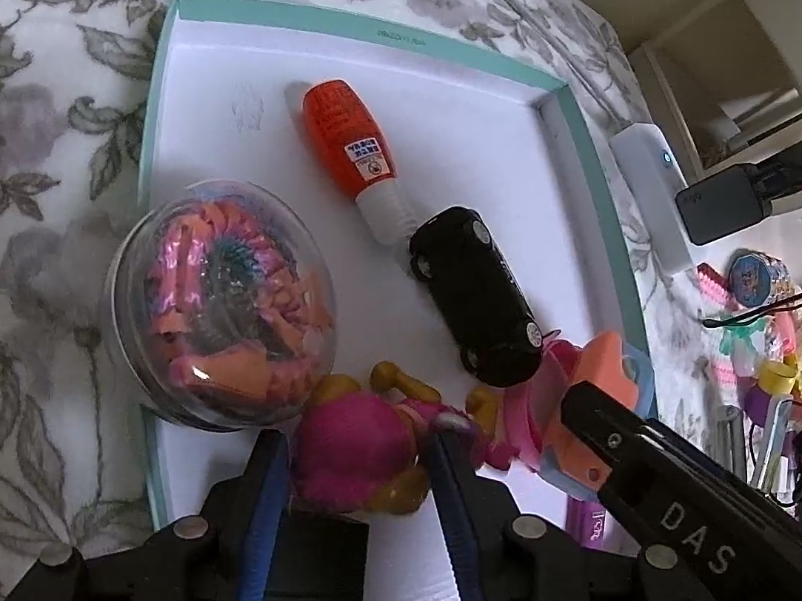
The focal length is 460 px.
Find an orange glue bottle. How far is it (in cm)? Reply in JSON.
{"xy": [350, 146], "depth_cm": 17.1}
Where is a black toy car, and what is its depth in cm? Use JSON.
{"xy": [458, 260], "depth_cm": 17.1}
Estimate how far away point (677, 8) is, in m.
0.34
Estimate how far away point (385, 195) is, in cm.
17.3
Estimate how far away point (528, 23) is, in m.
0.29
